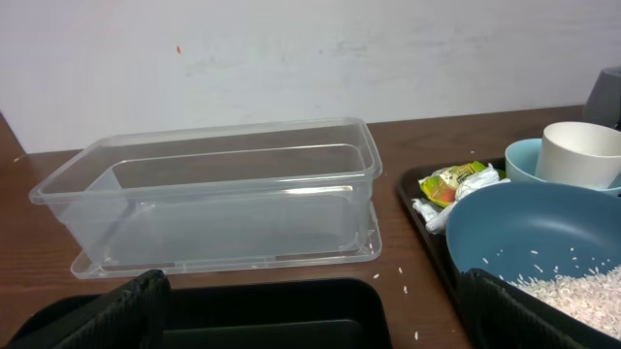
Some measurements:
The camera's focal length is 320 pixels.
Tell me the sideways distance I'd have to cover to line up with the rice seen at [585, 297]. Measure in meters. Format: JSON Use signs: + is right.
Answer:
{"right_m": 0.223}
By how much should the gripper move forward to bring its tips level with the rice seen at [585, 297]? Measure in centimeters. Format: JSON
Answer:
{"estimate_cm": 11.5}
